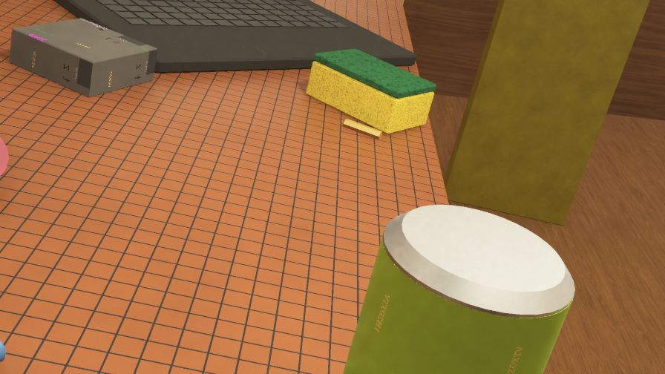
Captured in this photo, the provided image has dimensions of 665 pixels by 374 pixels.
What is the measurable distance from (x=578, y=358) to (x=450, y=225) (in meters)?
1.939

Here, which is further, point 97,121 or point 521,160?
point 521,160

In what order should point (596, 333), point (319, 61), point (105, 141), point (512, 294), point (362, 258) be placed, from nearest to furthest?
point (512, 294), point (362, 258), point (105, 141), point (319, 61), point (596, 333)

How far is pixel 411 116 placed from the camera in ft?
2.308

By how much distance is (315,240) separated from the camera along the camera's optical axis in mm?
498

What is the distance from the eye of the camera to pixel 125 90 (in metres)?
0.644

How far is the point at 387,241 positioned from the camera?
8.88 inches

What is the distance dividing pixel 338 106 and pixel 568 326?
1.639 m

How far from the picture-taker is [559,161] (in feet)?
8.744

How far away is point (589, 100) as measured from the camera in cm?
258.2

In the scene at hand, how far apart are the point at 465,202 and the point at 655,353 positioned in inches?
31.01

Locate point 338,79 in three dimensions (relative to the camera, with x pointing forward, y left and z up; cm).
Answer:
(70.5, -0.5, 8.9)

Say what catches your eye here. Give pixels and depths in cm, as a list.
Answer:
- box (82, 56): 61.0 cm
- laptop (235, 33): 81.1 cm
- sponge (370, 90): 68.7 cm

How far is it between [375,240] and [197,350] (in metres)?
0.167

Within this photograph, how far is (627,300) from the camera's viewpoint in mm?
2388

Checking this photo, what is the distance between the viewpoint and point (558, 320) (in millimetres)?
218

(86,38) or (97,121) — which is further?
(86,38)

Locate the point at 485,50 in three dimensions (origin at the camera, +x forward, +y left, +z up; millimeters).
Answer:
(2581, -461, 412)
